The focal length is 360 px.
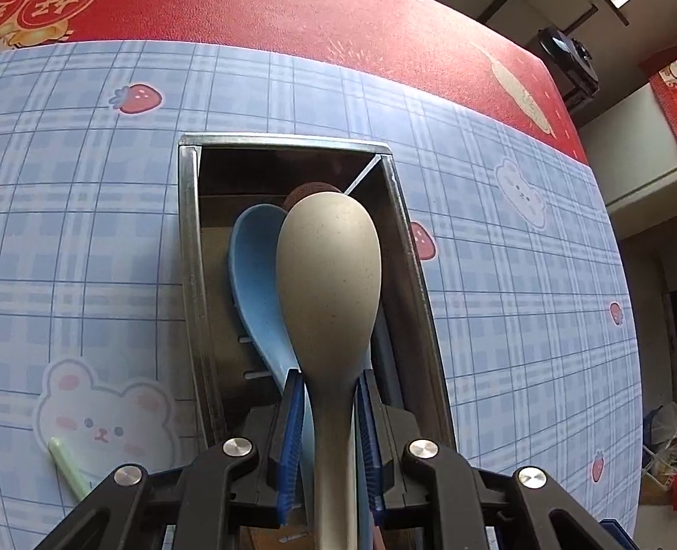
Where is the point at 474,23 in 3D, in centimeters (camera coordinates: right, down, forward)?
(17.8, -32.7, 36.5)

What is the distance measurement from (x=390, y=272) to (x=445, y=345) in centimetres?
6.5

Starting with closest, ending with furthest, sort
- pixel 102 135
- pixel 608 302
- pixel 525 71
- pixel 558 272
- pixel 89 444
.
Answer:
pixel 89 444, pixel 102 135, pixel 558 272, pixel 608 302, pixel 525 71

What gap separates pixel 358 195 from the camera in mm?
174

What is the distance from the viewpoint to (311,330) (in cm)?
11.2

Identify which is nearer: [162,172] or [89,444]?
[89,444]

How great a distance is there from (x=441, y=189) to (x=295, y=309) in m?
0.156

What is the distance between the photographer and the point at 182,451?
0.128 meters

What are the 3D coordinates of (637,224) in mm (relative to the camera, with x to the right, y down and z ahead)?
(1498, -268, 1347)

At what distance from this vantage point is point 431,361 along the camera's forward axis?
0.141 metres

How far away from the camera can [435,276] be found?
0.205 metres

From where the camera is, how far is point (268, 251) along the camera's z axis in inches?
5.95

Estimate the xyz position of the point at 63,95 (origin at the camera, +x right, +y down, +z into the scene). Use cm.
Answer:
(-15.6, -10.5, 14.4)

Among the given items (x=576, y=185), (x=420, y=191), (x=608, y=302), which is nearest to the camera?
(x=420, y=191)

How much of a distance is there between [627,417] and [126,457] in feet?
1.388

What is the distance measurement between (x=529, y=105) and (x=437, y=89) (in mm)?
160

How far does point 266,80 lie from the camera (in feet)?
0.657

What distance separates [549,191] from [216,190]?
0.958 feet

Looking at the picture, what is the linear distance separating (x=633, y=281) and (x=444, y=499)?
2569 mm

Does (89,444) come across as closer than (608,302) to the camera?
Yes

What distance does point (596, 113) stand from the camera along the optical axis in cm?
138.6

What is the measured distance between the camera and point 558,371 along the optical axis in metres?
0.231

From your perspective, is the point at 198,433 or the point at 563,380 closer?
the point at 198,433
